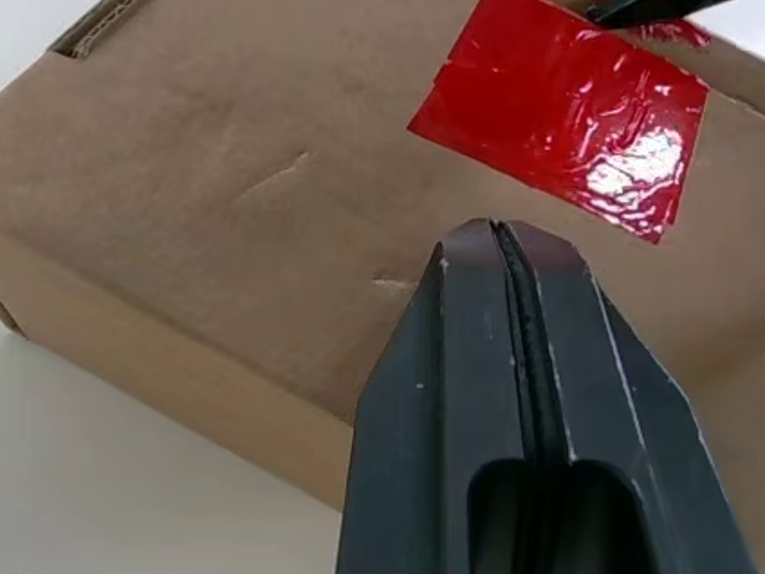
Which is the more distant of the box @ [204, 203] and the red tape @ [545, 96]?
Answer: The red tape
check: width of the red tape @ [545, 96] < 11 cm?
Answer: Yep
